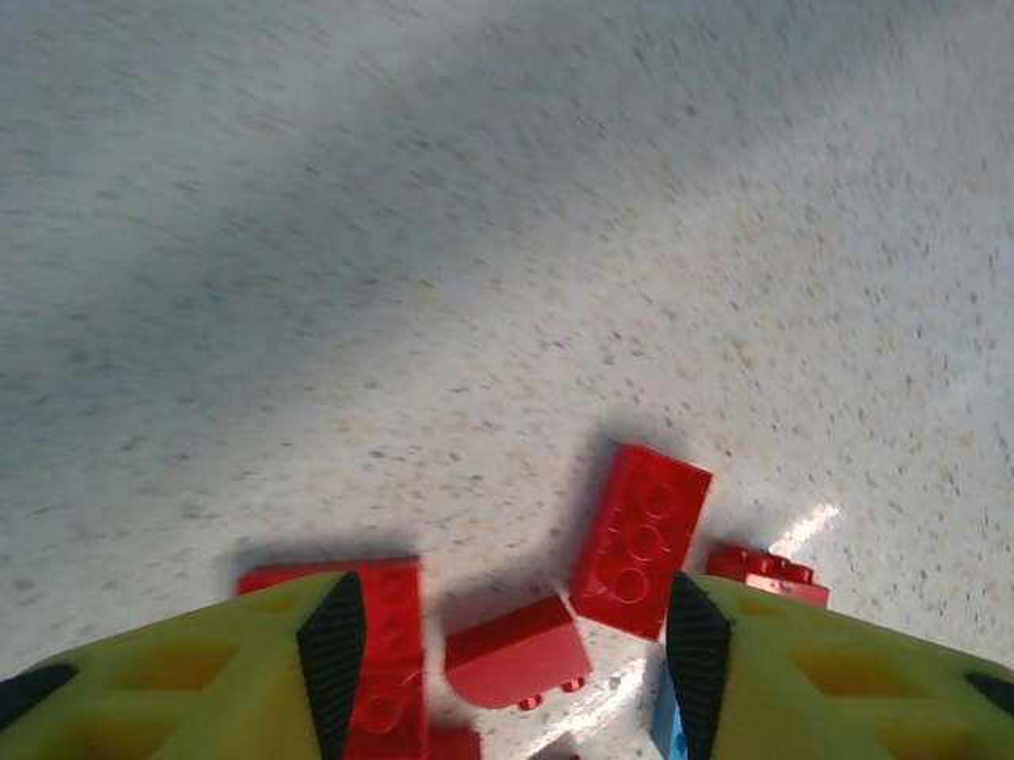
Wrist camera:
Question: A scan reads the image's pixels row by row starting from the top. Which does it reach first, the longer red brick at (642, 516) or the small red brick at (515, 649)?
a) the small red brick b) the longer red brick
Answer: b) the longer red brick

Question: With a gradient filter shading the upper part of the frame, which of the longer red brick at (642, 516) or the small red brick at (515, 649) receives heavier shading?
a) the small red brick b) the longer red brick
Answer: b) the longer red brick

